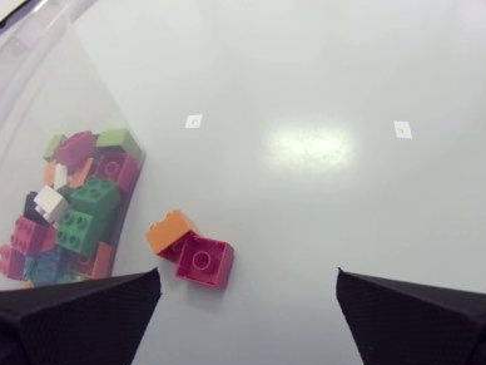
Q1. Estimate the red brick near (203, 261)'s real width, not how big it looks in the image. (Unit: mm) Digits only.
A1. 37

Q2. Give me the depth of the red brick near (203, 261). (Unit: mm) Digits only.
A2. 197

